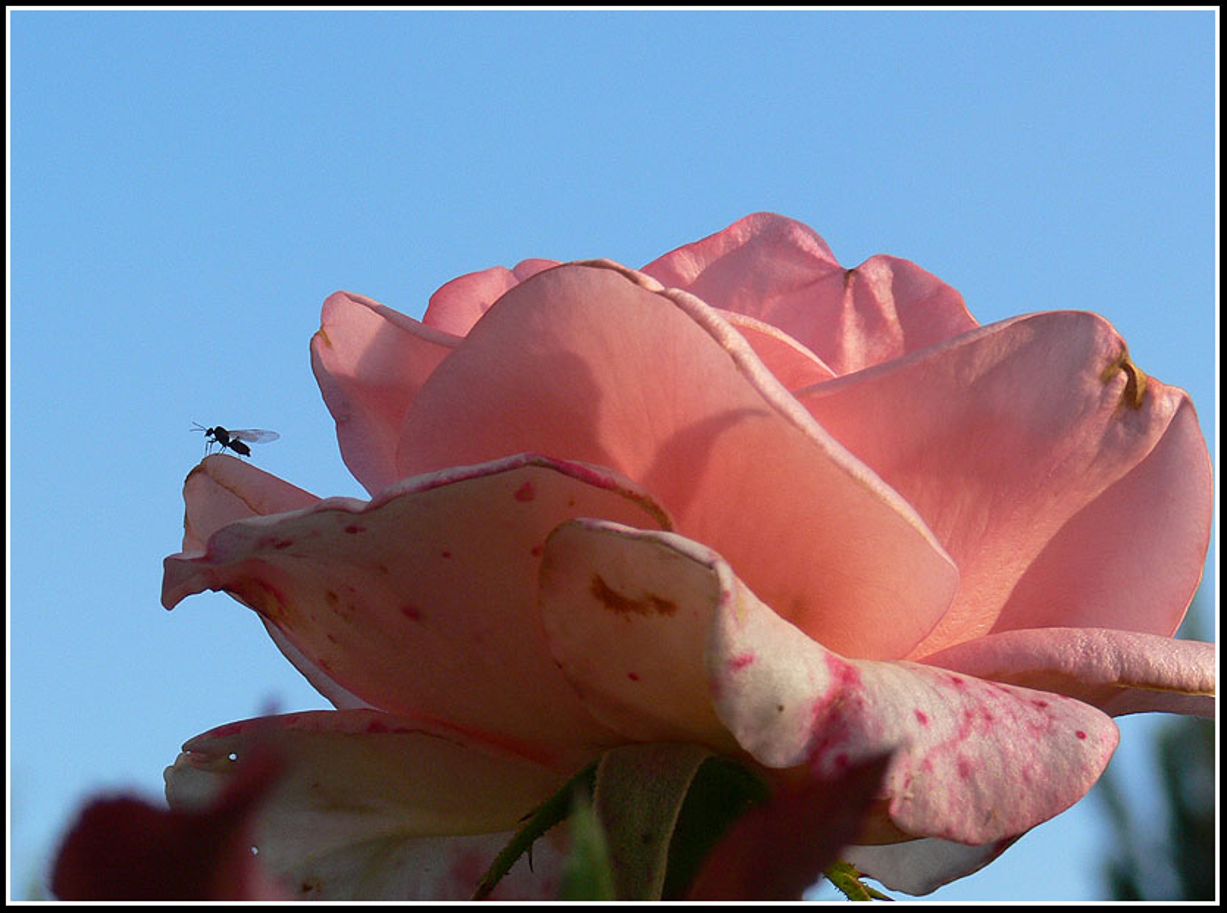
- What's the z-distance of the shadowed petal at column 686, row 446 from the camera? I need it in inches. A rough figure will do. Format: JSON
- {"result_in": 7}
